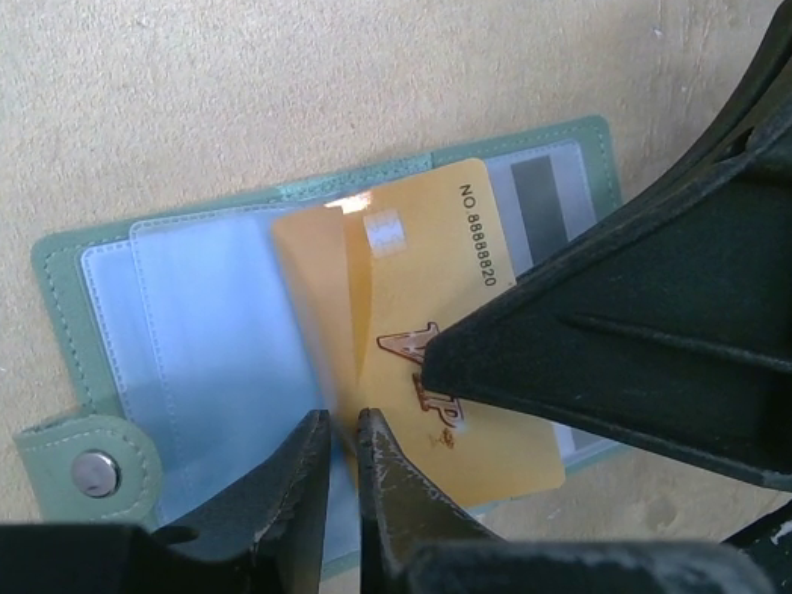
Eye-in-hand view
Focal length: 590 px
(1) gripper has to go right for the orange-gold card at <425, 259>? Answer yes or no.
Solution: Yes.
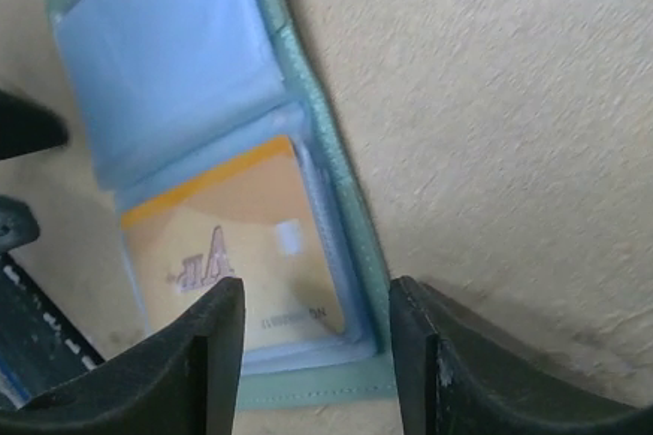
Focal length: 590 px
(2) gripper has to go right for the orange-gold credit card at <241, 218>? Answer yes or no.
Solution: No.
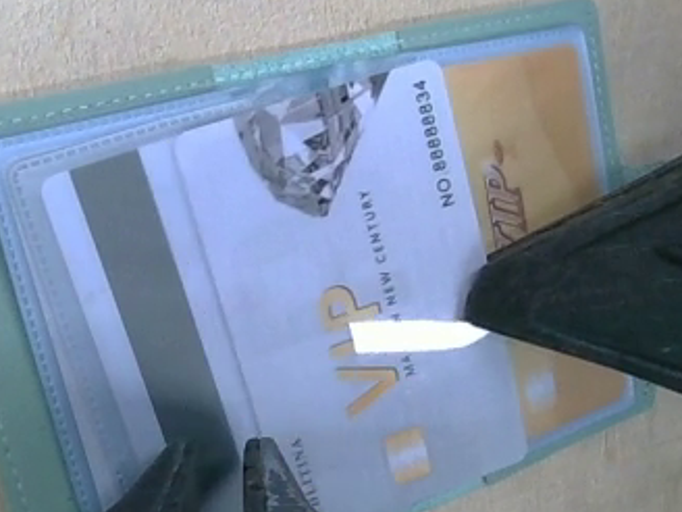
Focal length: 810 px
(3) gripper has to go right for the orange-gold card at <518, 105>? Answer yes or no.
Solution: Yes.
